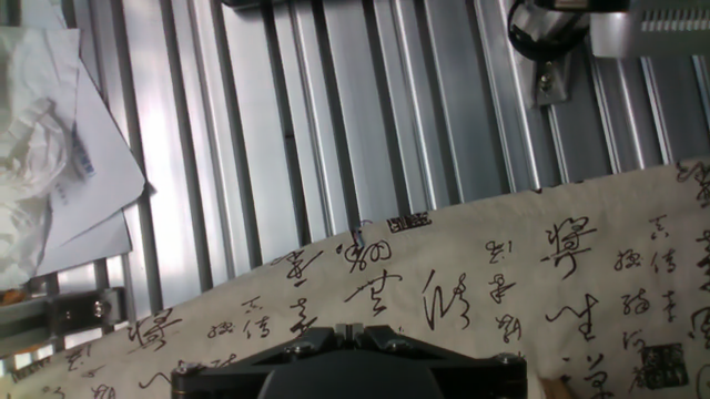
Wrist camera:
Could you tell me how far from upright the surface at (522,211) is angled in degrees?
85
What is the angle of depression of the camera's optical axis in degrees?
85
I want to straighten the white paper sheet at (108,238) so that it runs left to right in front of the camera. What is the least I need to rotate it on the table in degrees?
27
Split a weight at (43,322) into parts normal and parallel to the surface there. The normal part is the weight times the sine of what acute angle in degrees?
11
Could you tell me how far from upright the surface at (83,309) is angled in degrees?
41
